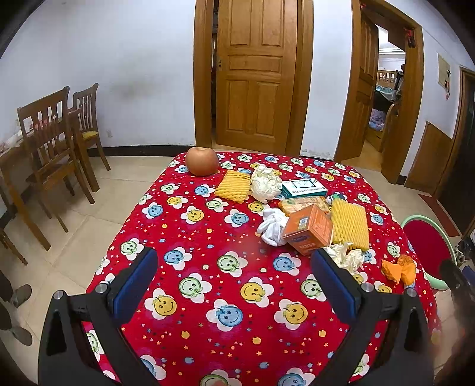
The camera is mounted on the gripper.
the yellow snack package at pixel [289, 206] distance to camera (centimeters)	29.4
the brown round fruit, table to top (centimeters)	5.3
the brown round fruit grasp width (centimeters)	7.4
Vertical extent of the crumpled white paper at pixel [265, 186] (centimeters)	4.7
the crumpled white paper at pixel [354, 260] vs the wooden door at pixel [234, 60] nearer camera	crumpled white paper
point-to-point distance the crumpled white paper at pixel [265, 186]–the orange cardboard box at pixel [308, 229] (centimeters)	13.9
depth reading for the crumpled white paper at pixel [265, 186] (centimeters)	31.7
